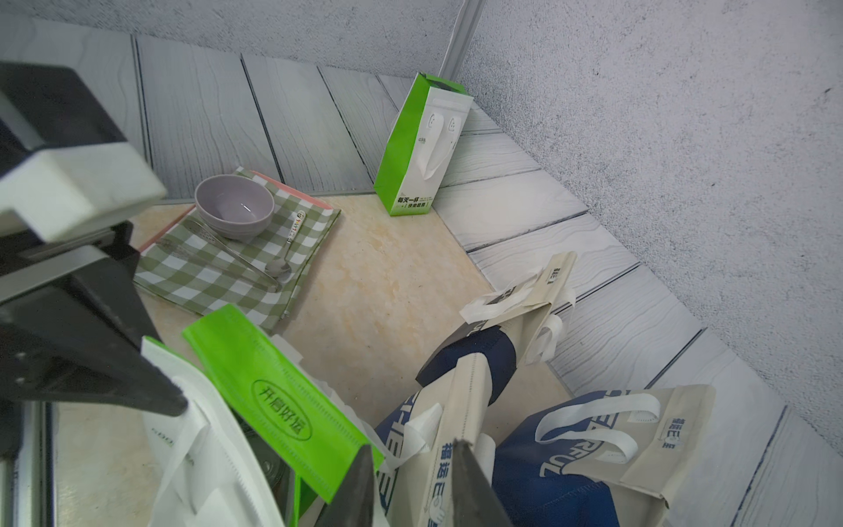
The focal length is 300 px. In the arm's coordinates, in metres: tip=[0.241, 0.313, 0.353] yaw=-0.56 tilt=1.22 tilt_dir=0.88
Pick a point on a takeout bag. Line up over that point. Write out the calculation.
Takeout bag: pixel (510, 328)
Spot straight below the gripper: below the image
Error right in the image ≈ 0.161 m
Error up in the image ≈ 0.166 m
Image right, in the arm's axes = (cos(yaw), sin(yaw)) = (cos(-0.56), sin(-0.56)) = (0.847, -0.531)
Image up, in the arm's axes = (-sin(yaw), cos(yaw)) = (0.531, 0.847)
Move = error right × image right + error up × image up = 0.161 × (0.847, -0.531) + 0.166 × (0.531, 0.847) = (0.225, 0.055) m
Target = tip + move = (0.241, 0.313) + (0.225, 0.055) = (0.466, 0.368) m
Length of the move = √(0.225² + 0.055²) = 0.232 m
Lined up before the move (within 0.02 m)? 0.232 ≥ 0.02, so no
